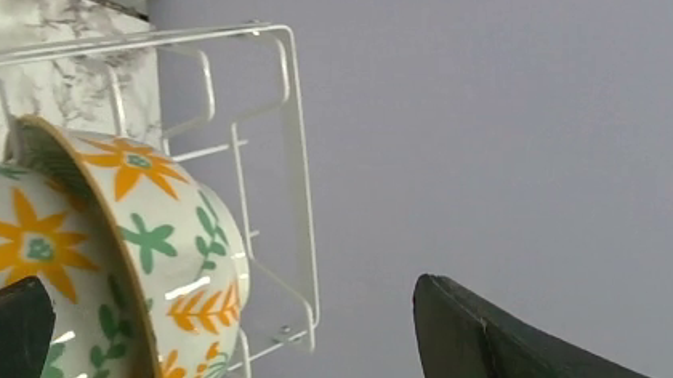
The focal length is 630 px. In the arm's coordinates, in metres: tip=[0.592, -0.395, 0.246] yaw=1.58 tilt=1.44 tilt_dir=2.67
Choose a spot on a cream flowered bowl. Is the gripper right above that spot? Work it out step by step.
Cream flowered bowl: pixel (10, 225)
Spot straight below the gripper: (132, 290)
Gap right in the picture ≈ -0.009 m
Gap up in the picture ≈ 0.016 m
Picture right, in the arm's axes = (cos(yaw), sin(yaw)) = (cos(1.58), sin(1.58)) = (-0.009, 1.000)
Picture up, in the arm's axes = (-sin(yaw), cos(yaw)) = (-1.000, -0.009)
Move = gap right × picture right + gap up × picture up = -0.009 × (-0.009, 1.000) + 0.016 × (-1.000, -0.009) = (-0.016, -0.009) m
Target = tip + move = (0.592, -0.395) + (-0.016, -0.009) = (0.576, -0.404) m
Length of the move = √((-0.016)² + (-0.009)²) = 0.018 m
Lined up (within 0.02 m)? 0.018 < 0.02, so yes
